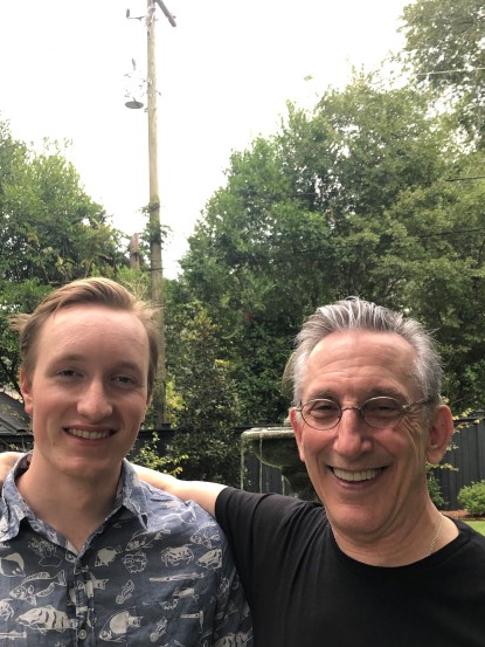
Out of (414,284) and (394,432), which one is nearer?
(394,432)

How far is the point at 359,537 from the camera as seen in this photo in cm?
143

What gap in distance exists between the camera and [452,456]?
1309cm

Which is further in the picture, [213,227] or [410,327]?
[213,227]

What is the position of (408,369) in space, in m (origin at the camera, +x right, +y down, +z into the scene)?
(0.38, 0.11, 1.52)

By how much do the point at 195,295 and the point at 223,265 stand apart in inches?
47.1

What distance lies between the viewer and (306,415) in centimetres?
155

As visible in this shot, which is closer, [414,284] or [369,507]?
[369,507]

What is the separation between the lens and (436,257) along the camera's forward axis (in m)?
17.4

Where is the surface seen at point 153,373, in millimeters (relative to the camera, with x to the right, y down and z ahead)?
(-219, 125, 1640)

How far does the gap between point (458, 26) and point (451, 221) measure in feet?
26.9

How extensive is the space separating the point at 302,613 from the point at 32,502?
2.11ft

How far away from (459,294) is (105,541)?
55.4 feet

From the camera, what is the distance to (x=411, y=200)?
1797cm

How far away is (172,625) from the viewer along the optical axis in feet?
4.43

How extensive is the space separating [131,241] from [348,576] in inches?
789

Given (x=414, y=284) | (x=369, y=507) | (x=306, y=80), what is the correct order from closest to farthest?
(x=369, y=507) < (x=414, y=284) < (x=306, y=80)

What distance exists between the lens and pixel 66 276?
1524 cm

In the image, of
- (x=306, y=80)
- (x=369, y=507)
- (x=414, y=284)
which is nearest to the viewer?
(x=369, y=507)

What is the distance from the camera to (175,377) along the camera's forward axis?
1333 centimetres

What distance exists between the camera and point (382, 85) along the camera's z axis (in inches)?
793

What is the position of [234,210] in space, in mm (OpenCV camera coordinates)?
(-230, -3271, 19601)

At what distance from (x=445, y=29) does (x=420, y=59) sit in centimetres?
115
